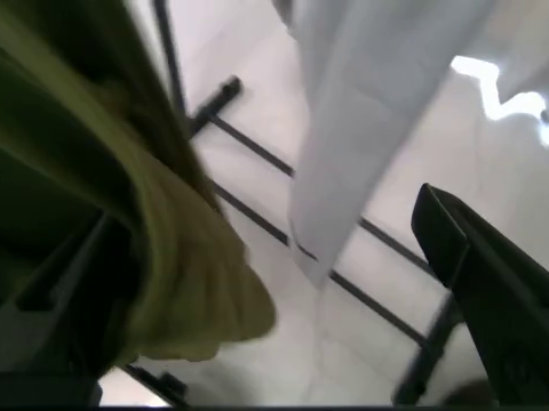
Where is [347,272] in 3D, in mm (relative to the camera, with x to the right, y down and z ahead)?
(153, 143, 804)

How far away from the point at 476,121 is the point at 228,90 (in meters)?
0.645

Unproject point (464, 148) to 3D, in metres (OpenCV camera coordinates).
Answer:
(0.474, -0.142, 0.960)

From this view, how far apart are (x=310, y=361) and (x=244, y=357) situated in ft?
0.431

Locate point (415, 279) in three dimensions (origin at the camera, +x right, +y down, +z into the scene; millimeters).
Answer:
(301, 158, 816)

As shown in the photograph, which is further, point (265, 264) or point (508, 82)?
point (508, 82)

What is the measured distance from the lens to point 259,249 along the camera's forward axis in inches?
30.96

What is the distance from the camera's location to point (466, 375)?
75.0 cm

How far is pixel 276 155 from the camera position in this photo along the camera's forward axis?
0.870 metres

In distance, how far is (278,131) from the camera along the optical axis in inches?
35.30

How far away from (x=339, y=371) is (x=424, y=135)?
23.95 inches

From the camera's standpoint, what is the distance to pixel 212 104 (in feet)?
2.876

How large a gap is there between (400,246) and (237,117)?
0.483 meters

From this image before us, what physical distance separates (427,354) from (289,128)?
1.859ft

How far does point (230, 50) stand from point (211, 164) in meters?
0.349

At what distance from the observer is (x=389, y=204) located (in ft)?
2.871

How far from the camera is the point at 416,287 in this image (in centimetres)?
81.0

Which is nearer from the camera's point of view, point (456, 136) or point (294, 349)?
point (294, 349)

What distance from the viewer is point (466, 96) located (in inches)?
40.15

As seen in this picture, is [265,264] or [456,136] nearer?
[265,264]

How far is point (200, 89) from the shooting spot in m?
0.922
